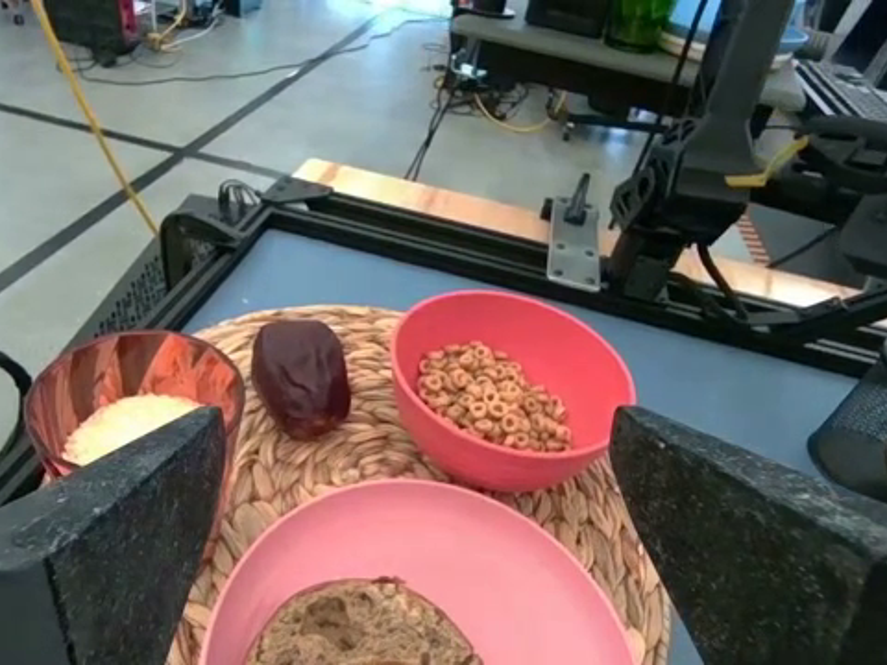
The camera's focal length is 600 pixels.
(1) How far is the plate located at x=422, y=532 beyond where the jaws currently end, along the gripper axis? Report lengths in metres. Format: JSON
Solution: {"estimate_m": 0.181}
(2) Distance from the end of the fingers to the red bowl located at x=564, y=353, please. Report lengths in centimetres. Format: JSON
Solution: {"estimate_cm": 32.5}
